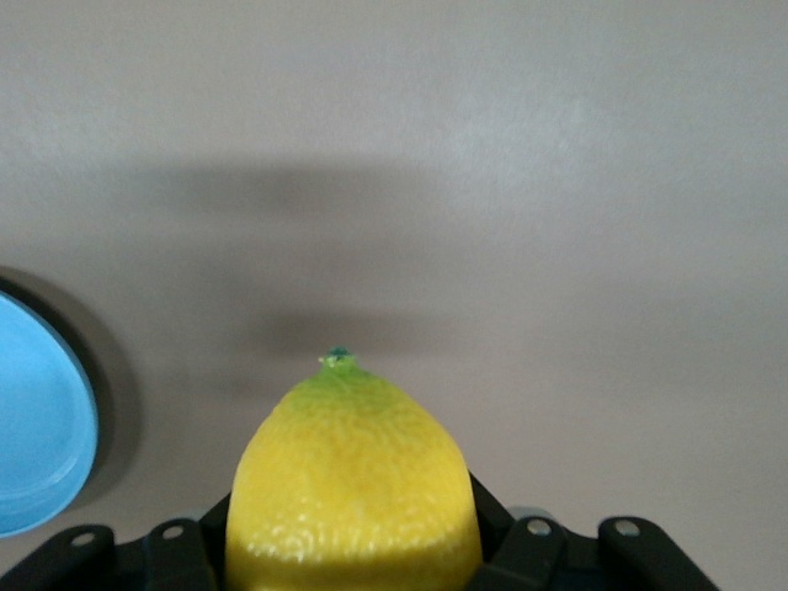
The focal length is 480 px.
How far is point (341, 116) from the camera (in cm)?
28.8
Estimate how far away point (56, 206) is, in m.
0.303
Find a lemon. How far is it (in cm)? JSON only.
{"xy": [351, 499], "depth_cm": 9.2}
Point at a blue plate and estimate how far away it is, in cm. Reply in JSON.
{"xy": [47, 403], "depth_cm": 33.2}
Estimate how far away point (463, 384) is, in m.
0.335
